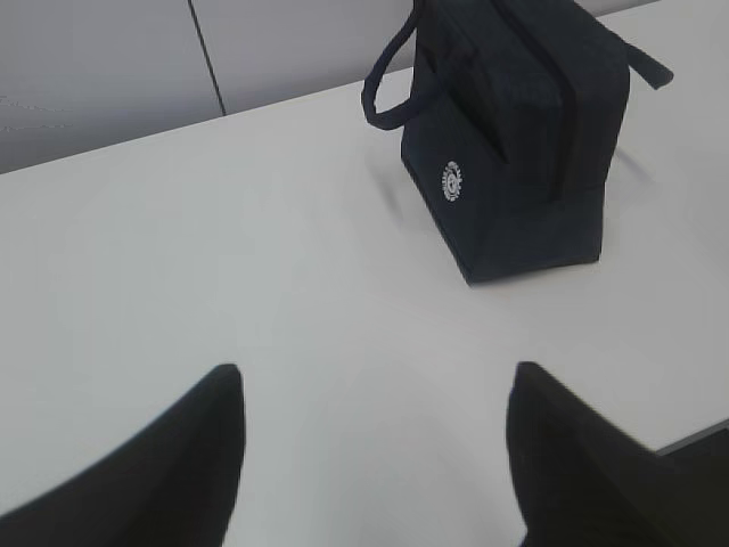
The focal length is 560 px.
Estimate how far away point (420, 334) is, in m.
0.432
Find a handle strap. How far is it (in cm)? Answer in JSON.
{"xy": [388, 120], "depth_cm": 42.7}
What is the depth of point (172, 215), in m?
0.542
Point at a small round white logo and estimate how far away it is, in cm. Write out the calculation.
Position in the image: (451, 176)
Edges: (452, 161), (452, 201)
Size in pixels = 201 - 161 = 40 px
Physical size ≈ 3.1 cm
Distance from the camera = focal length * physical size / size in pixels = 560 * 3.1 / 40 = 43.4 cm
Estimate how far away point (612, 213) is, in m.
0.492
